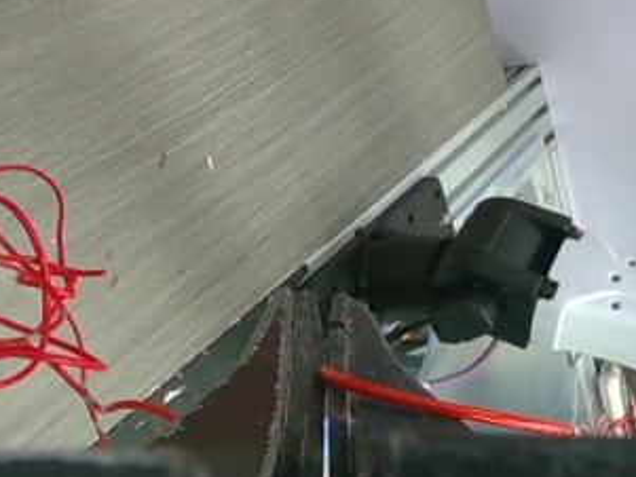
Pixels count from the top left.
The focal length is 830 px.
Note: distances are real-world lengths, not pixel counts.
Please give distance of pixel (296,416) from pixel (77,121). approximately 369 millimetres
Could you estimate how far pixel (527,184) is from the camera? approximately 785 millimetres
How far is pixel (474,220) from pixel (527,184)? approximately 273 millimetres
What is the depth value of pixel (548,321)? approximately 494 millimetres
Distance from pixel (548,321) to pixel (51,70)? approximately 312 millimetres
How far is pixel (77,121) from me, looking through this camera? approximately 428 millimetres
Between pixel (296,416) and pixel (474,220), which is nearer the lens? pixel (296,416)
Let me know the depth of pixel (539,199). approximately 803 millimetres
